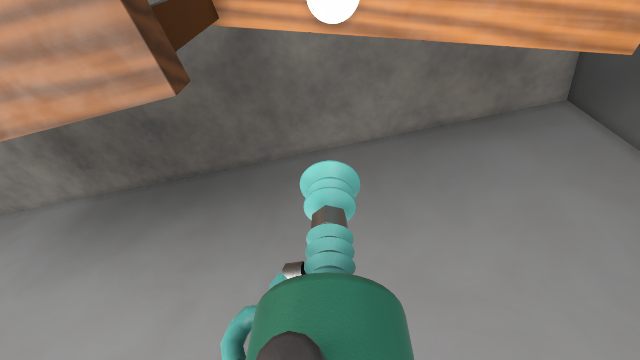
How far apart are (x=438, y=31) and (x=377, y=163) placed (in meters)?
0.62

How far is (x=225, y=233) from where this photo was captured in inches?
43.40

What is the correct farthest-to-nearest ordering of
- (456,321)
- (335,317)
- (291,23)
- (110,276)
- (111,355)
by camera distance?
(110,276) > (111,355) > (456,321) > (291,23) > (335,317)

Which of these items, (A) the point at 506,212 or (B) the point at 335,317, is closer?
(B) the point at 335,317

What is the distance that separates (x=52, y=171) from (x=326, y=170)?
1.91 meters

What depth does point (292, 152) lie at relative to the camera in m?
1.38

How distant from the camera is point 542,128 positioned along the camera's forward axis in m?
1.10

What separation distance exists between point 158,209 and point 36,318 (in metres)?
0.52

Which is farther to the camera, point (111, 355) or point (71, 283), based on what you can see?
point (71, 283)

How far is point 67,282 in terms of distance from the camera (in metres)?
1.12

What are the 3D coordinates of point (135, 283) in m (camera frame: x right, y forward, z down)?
(-0.626, 1.026, 0.351)

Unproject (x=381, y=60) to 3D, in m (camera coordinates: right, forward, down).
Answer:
(0.227, 1.115, -0.441)

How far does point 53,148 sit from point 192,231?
0.86m

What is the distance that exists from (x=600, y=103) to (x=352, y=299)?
1.38 m

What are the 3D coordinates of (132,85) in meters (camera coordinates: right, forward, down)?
(-0.226, 0.364, -0.114)

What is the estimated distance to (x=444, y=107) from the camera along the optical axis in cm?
122.5

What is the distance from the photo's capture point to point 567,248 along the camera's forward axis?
74.0 centimetres

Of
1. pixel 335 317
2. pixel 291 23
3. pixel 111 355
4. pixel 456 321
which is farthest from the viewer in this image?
pixel 111 355

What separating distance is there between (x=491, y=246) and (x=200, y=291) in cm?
84.6

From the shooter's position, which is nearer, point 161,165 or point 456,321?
point 456,321

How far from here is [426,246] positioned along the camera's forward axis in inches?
33.29

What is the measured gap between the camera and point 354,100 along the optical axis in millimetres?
1216

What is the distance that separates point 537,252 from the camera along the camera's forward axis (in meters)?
0.75
